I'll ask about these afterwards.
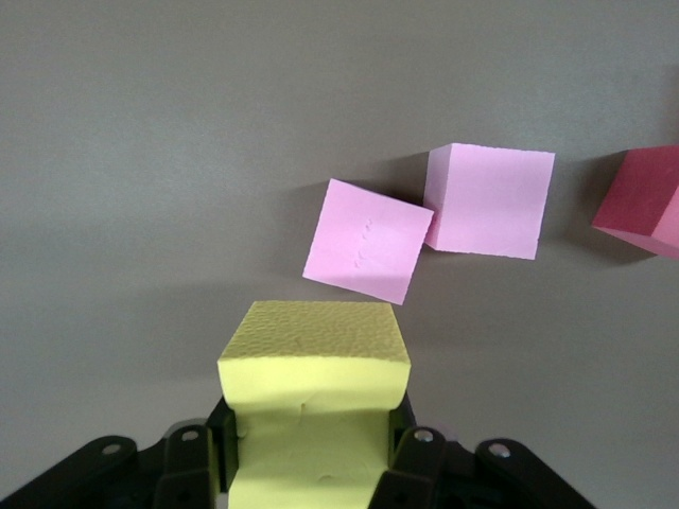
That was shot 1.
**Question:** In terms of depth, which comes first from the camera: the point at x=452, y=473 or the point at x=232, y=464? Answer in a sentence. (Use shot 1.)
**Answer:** The closer one is the point at x=452, y=473.

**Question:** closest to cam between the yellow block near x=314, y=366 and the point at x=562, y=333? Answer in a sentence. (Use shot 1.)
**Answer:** The yellow block near x=314, y=366 is nearer.

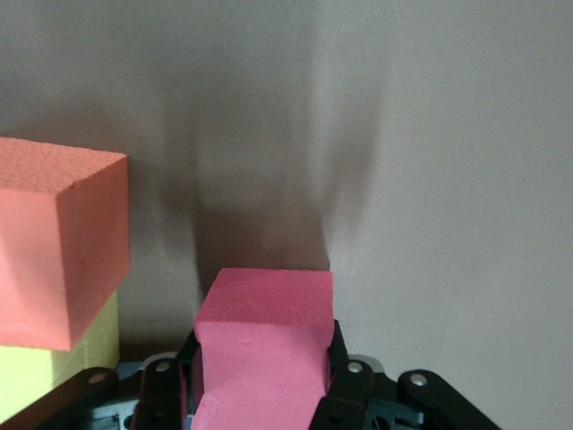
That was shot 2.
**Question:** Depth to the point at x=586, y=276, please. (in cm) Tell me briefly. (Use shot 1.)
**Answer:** About 30.8 centimetres.

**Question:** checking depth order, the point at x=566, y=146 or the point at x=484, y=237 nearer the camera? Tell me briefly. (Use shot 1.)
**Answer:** the point at x=484, y=237

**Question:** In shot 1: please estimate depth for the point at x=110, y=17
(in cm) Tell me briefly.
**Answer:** Close to 27.3 centimetres.

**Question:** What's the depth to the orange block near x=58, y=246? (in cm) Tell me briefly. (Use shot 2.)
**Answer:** Maybe 11.0 centimetres.

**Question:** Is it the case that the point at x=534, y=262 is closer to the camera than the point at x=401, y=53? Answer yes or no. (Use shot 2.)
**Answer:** No.

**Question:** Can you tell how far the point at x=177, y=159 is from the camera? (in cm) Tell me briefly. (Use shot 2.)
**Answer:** Somewhere near 16.2 centimetres.

